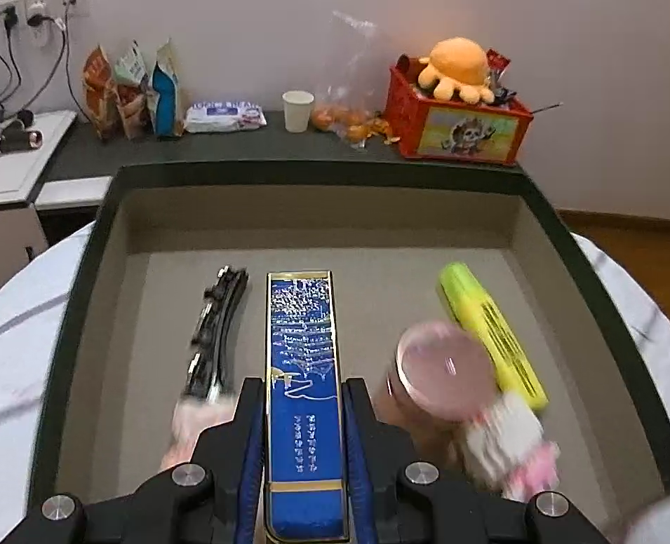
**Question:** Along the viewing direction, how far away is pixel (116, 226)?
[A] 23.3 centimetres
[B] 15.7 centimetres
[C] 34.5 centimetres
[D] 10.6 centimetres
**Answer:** A

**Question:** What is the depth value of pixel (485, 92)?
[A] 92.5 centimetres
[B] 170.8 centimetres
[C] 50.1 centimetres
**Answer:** A

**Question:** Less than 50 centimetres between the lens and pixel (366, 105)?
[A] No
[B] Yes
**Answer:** A

